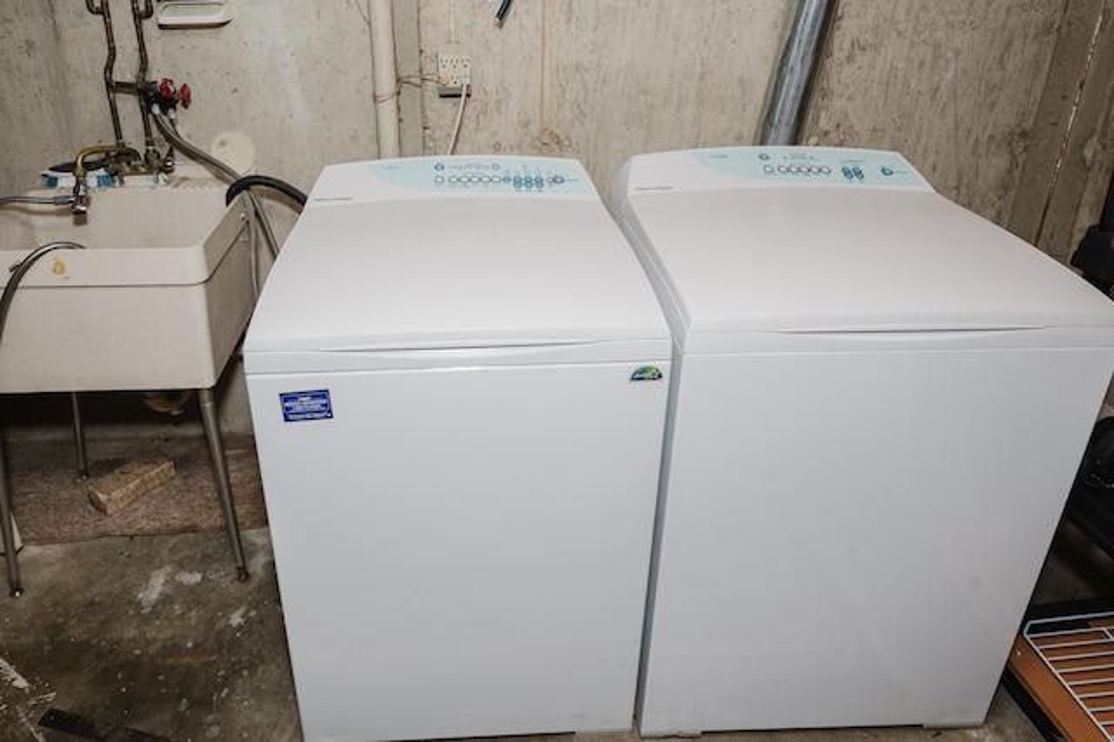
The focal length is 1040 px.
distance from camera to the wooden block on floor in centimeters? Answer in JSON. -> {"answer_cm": 256}
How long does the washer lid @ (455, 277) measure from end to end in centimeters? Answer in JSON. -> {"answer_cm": 62}
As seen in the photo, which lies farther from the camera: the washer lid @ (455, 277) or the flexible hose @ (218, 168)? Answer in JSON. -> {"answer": "flexible hose"}
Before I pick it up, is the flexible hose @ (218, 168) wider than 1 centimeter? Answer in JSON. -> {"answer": true}
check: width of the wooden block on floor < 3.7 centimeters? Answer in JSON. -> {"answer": false}
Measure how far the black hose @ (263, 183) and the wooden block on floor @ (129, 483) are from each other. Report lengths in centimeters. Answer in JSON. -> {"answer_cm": 84}
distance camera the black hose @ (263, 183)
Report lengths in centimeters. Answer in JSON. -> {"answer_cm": 231}
